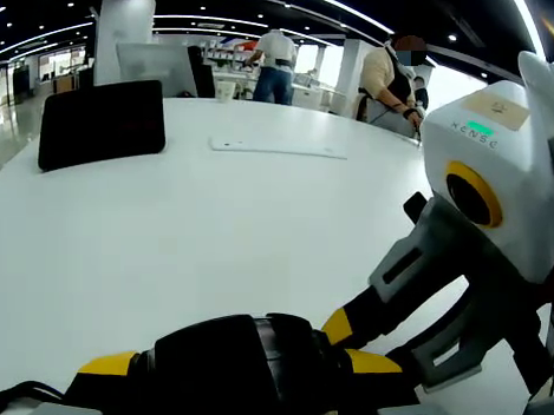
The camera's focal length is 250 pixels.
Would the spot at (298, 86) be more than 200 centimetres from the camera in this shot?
Yes

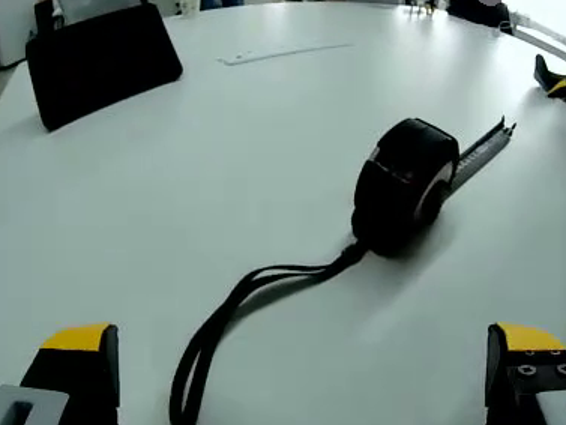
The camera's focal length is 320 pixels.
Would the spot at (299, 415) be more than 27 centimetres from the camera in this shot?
No

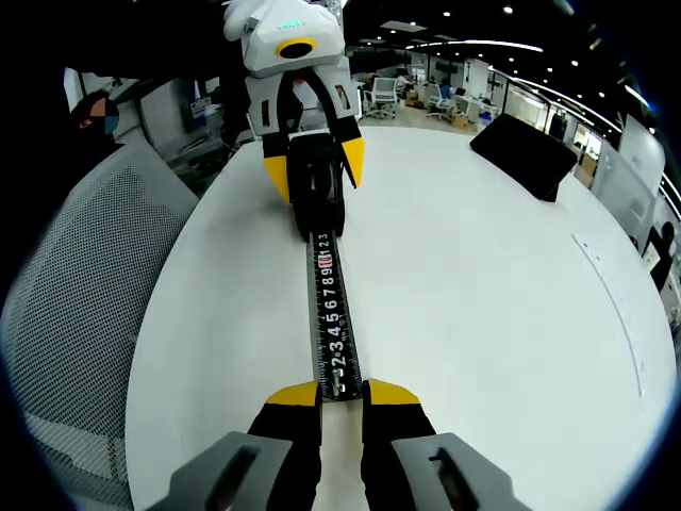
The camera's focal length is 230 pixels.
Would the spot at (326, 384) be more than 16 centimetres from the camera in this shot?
No

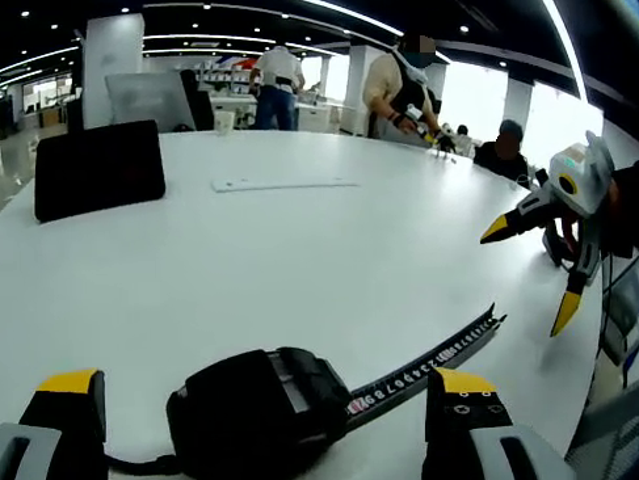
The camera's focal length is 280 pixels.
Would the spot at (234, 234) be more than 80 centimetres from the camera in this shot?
No

